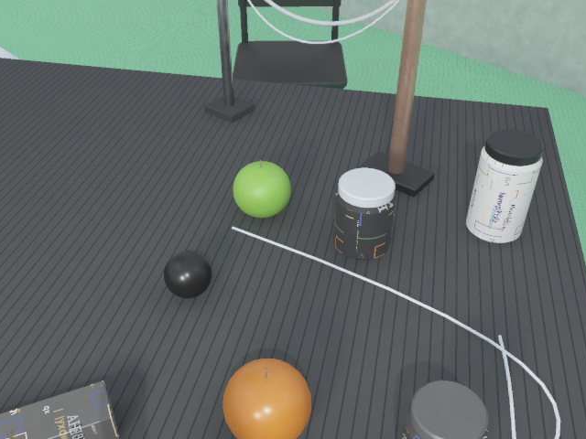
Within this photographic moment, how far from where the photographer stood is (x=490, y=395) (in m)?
0.626

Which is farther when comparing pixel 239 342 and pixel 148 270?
pixel 148 270

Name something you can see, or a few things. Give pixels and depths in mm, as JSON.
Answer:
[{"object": "jar", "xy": [363, 213], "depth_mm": 736}, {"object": "ball", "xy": [188, 274], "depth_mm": 698}]

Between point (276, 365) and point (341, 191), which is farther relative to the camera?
point (341, 191)

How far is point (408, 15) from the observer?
2.551 feet

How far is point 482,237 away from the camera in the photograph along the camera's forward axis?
0.813 meters

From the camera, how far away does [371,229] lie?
0.751 m

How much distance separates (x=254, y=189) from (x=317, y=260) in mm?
126

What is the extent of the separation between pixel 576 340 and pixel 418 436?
28.3cm

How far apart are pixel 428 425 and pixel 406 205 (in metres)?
0.438

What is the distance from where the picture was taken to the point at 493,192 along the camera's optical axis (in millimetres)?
768

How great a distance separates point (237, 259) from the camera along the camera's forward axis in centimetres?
79.0

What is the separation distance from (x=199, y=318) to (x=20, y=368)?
0.197 meters

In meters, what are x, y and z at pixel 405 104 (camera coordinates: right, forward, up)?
(0.156, 0.850, 0.160)

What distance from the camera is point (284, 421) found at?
53.5cm

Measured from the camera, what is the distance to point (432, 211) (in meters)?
0.871

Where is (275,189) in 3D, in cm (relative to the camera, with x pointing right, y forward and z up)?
(-2.4, 81.5, 4.0)

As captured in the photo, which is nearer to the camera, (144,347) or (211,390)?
(211,390)
